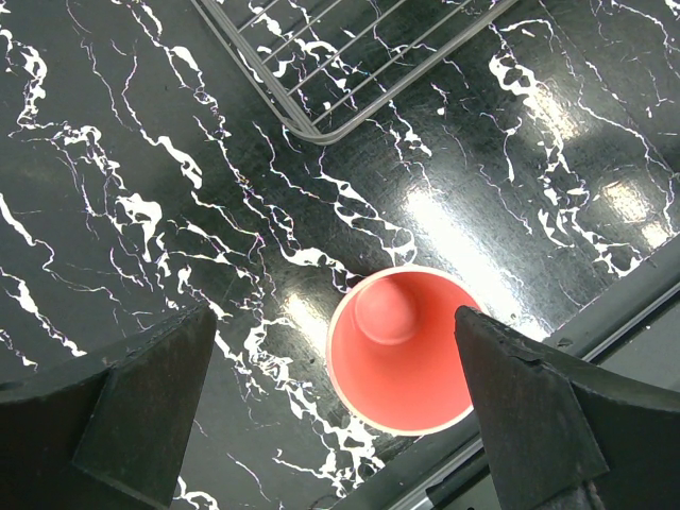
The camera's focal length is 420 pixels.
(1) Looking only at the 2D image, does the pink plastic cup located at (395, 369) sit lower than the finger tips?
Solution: Yes.
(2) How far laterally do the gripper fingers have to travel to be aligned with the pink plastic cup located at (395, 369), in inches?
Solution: Right: 1.6 in.
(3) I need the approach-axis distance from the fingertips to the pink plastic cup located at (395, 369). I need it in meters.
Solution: About 0.047 m.
